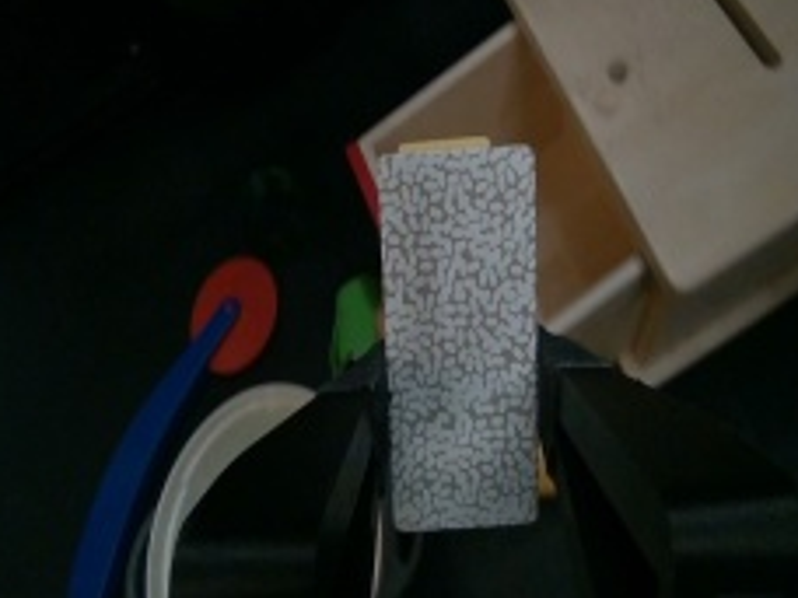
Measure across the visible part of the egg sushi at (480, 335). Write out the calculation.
Physical size ≈ 3.2 cm
Edge pixels: (386, 338), (537, 334)
Size in the image = √((537 − 386)² + (338 − 334)²) = 151 px
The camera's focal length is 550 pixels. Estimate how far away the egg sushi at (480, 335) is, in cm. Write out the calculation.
Depth = focal length × physical size / size in the image = 550 × 3.2 / 151 = 11.7 cm
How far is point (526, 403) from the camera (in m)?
0.120
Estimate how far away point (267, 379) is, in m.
0.336
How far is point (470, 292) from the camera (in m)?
0.117
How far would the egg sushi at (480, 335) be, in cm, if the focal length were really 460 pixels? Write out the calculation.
Depth = focal length × physical size / size in the image = 460 × 3.2 / 151 = 9.7 cm
